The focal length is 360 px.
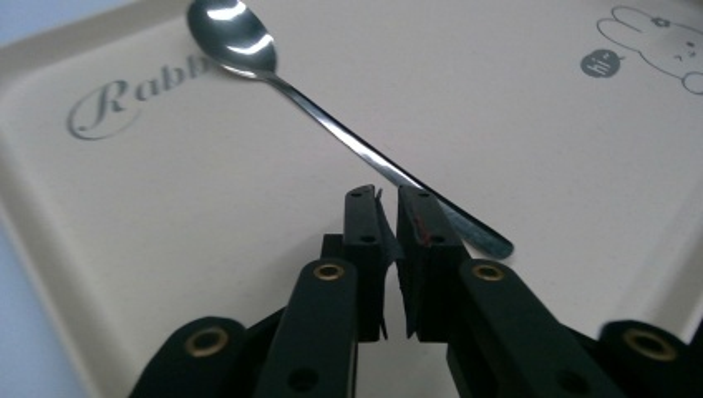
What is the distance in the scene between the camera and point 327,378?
0.155 ft

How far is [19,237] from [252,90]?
106 mm

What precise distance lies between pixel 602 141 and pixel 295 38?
16.5 centimetres

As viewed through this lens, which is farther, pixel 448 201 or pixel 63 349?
pixel 448 201

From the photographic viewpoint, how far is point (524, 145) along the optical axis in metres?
0.167

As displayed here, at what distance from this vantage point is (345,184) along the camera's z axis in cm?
14.8

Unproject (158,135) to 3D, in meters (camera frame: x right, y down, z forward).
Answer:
(-0.084, -0.028, 0.156)

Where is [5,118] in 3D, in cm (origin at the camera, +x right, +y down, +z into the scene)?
(-15.0, -3.5, 15.5)

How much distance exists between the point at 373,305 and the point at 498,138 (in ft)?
0.401

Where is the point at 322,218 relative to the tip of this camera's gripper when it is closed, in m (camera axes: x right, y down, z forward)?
(-0.021, 0.000, 0.026)

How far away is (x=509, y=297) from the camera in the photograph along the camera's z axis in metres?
0.063

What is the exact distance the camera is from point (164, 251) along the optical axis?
0.420 ft

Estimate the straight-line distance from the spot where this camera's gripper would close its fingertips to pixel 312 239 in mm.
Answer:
33

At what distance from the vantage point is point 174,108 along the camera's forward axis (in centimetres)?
16.5

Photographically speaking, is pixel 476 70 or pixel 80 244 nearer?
pixel 80 244

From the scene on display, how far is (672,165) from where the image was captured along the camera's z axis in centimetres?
16.7

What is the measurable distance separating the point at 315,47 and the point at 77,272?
14.9 centimetres

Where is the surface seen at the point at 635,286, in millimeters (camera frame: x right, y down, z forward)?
(106, 32, 133)

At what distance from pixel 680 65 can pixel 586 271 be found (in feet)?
0.530

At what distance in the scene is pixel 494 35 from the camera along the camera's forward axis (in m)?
0.210

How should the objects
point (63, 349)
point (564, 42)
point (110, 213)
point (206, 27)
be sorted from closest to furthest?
point (63, 349) < point (110, 213) < point (206, 27) < point (564, 42)

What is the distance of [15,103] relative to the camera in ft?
0.525

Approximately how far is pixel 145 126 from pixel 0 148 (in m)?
0.054

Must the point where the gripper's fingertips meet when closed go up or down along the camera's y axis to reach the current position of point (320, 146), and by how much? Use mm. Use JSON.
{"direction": "up", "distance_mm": 30}

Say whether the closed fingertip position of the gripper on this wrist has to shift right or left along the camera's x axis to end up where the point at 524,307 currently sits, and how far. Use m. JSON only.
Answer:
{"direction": "right", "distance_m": 0.020}

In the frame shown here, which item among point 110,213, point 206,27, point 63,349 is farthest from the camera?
point 206,27

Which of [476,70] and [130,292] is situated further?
[476,70]
